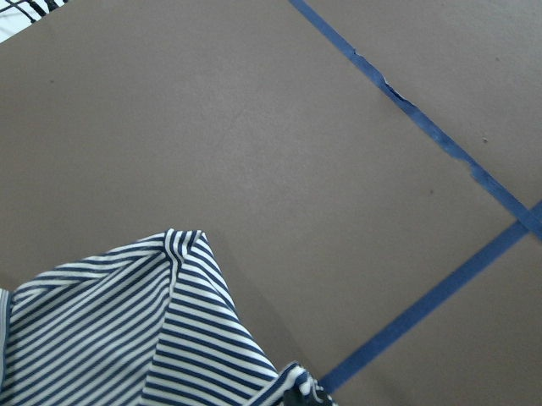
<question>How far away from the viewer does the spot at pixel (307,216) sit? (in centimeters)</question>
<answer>The camera is separated from the spot at pixel (307,216) by 27.1 centimeters.</answer>
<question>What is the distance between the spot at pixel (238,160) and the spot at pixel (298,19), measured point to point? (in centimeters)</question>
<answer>The 3D distance between the spot at pixel (238,160) and the spot at pixel (298,19) comes to 14.3 centimeters.</answer>
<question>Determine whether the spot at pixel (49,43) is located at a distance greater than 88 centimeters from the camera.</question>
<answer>no</answer>
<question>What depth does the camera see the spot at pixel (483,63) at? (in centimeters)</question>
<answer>The estimated depth of the spot at pixel (483,63) from the camera is 30.0 centimeters.</answer>
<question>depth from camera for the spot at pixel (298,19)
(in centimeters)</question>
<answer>In this image, the depth of the spot at pixel (298,19) is roughly 33.9 centimeters.</answer>
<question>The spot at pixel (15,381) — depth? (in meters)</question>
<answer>The spot at pixel (15,381) has a depth from the camera of 0.251 meters.</answer>
